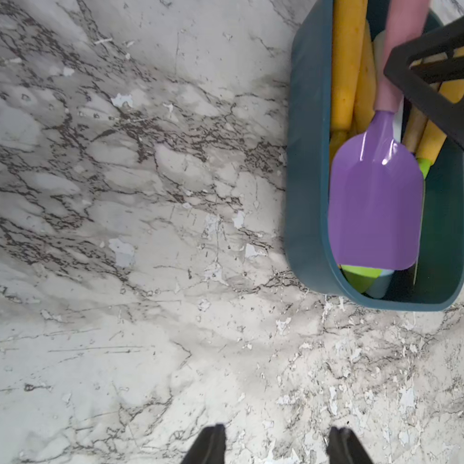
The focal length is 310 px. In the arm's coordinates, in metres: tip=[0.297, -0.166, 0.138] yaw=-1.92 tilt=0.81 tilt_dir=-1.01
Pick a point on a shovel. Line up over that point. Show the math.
Shovel: pixel (375, 207)
Spot straight below the gripper: (167, 374)
Gap right in the picture ≈ 0.115 m
Gap up in the picture ≈ 0.102 m
Picture right, in the arm's axes = (cos(yaw), sin(yaw)) = (cos(-1.92), sin(-1.92)) = (-0.342, -0.940)
Picture up, in the arm's axes = (-sin(yaw), cos(yaw)) = (0.940, -0.342)
Move = gap right × picture right + gap up × picture up = 0.115 × (-0.342, -0.940) + 0.102 × (0.940, -0.342) = (0.057, -0.143) m
Target = tip + move = (0.297, -0.166) + (0.057, -0.143) = (0.354, -0.309) m
Distance to move = √(0.057² + (-0.143)²) = 0.154 m
Already lined up (within 0.02 m)? 0.154 ≥ 0.02, so no
